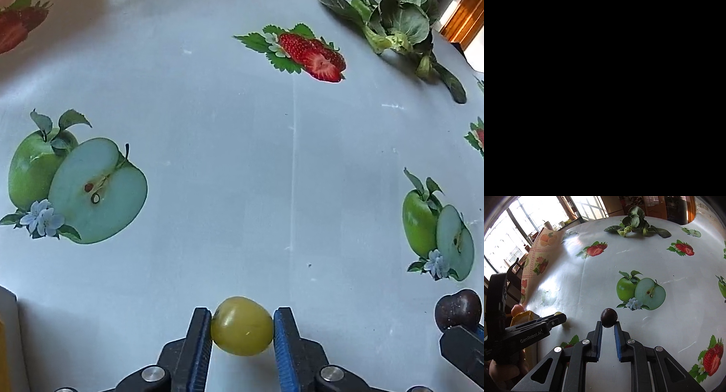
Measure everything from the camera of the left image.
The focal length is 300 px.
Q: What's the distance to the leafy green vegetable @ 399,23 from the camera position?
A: Roughly 26.9cm.
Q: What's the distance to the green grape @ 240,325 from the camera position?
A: Roughly 10.6cm.
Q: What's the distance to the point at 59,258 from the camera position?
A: Roughly 13.2cm.
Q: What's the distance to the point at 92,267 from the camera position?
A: Roughly 13.4cm.
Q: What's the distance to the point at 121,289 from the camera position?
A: Roughly 13.3cm.
